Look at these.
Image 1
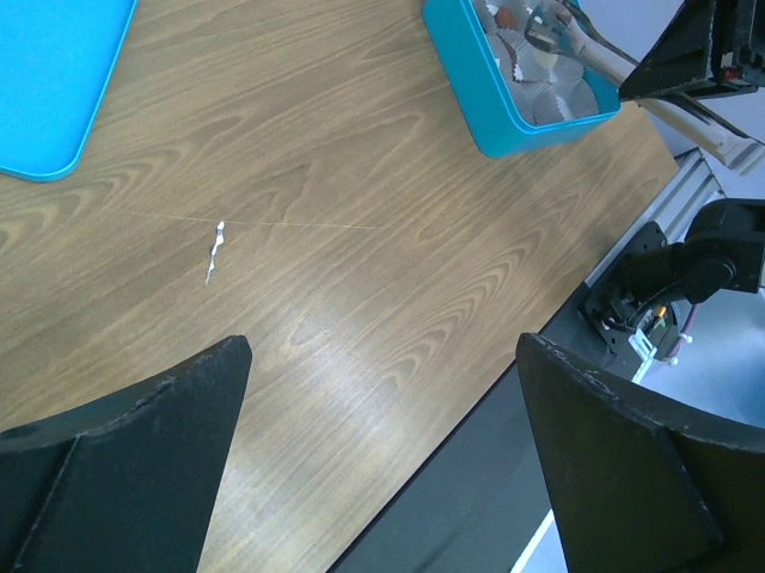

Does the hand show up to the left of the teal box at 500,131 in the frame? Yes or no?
Yes
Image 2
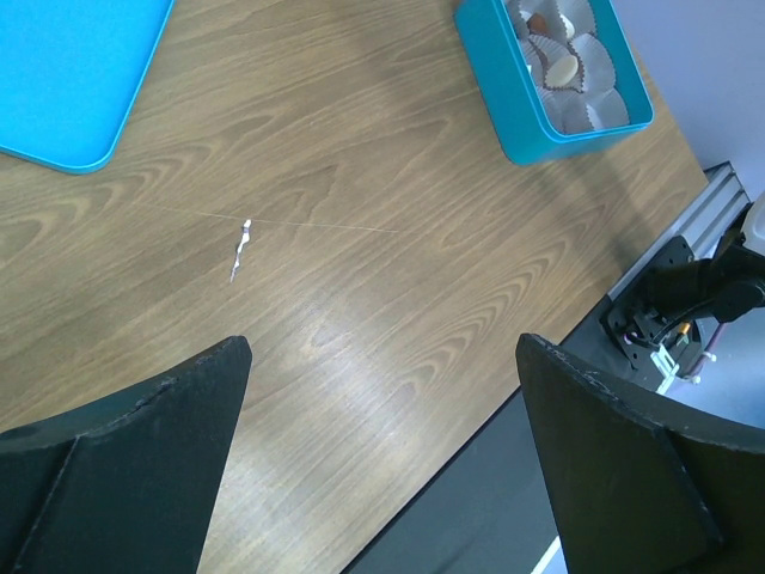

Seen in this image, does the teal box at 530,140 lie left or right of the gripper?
right
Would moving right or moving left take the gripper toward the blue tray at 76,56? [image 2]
left
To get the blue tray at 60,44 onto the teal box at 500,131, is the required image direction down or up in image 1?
down
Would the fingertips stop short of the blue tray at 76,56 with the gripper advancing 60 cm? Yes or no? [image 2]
No
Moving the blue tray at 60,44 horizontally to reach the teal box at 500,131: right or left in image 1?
right
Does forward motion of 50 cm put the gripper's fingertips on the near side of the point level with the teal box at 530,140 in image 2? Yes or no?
No
